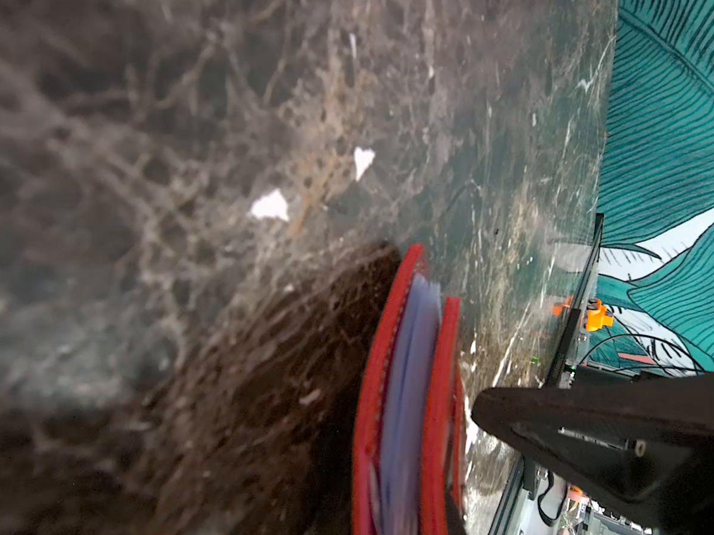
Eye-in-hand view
[INFO] the point at (123, 407) distance from lens: 0.059 m
[INFO] the point at (256, 329) → the point at (253, 23) length: 0.047 m
[INFO] depth order the point at (566, 105) vs the point at (637, 145) - farther: The point at (637, 145)
[INFO] depth to the point at (253, 23): 0.067 m
[INFO] the point at (566, 105) distance from the point at (637, 145): 0.343 m
[INFO] depth reading for the point at (485, 122): 0.150 m
[INFO] Euclidean the point at (123, 407)–the point at (196, 471): 0.018 m
